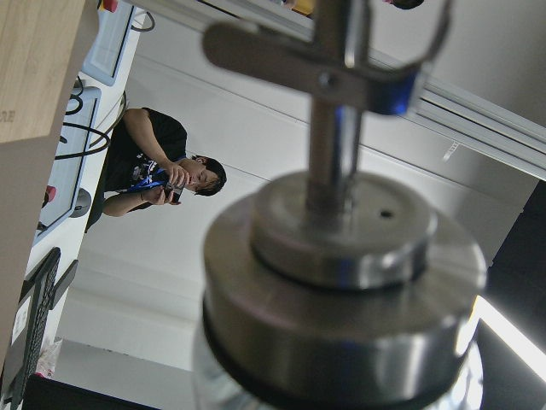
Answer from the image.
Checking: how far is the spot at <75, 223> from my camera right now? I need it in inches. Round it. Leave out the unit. 43
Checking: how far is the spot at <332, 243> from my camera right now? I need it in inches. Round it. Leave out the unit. 5
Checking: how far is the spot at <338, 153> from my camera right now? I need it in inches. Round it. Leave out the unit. 5
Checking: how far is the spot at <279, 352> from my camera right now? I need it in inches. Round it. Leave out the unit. 5
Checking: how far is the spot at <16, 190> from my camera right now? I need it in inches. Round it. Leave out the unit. 17
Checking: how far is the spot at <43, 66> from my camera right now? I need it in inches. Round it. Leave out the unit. 14
